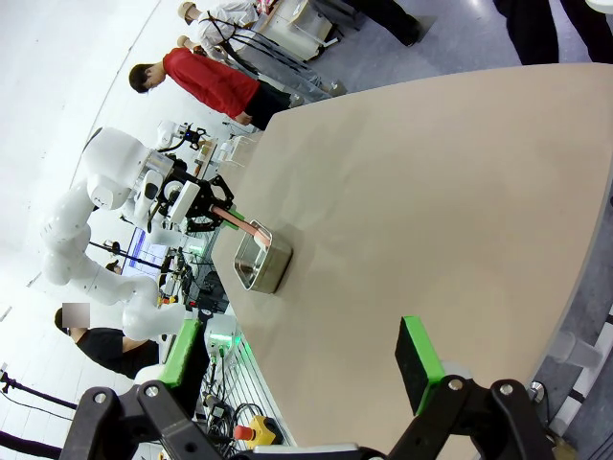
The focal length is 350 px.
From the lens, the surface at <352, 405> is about 40 cm away.
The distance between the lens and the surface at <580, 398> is 71 cm.
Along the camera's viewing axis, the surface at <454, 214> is 38 cm out.
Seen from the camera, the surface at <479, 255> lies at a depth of 33 cm.
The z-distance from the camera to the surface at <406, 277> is 41 cm.
